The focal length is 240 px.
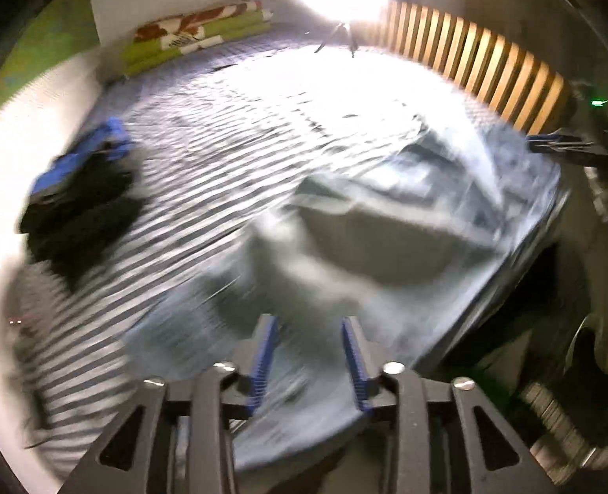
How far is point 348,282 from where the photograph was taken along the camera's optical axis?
0.253m

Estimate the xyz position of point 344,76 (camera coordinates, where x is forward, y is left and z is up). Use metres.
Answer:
(0.569, -0.114, 0.497)

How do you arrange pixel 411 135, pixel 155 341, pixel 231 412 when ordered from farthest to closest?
pixel 411 135, pixel 155 341, pixel 231 412

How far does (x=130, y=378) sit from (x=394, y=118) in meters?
0.660

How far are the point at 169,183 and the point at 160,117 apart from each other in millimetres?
311

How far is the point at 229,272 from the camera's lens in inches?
10.76

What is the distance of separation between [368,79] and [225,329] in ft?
2.332

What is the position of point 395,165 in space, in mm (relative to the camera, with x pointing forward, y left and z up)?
(368, -152, 137)

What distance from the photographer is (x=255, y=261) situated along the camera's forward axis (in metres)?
0.269

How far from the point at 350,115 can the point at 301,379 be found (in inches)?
19.01

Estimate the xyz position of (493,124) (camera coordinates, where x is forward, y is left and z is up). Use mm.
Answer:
(496, -572, 383)

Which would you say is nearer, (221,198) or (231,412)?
(231,412)

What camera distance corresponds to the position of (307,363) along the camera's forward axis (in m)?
0.222

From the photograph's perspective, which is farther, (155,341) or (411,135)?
(411,135)

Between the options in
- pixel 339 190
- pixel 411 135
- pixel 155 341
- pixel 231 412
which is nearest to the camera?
pixel 231 412

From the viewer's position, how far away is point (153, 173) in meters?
0.386

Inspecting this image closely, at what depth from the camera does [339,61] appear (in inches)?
25.24

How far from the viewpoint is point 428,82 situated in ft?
1.966

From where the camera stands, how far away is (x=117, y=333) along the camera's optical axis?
0.805 feet

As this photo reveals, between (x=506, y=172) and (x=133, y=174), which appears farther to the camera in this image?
(x=506, y=172)

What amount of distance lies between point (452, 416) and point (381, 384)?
29 millimetres

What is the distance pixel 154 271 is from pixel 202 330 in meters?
0.123

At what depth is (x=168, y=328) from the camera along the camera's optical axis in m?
0.242
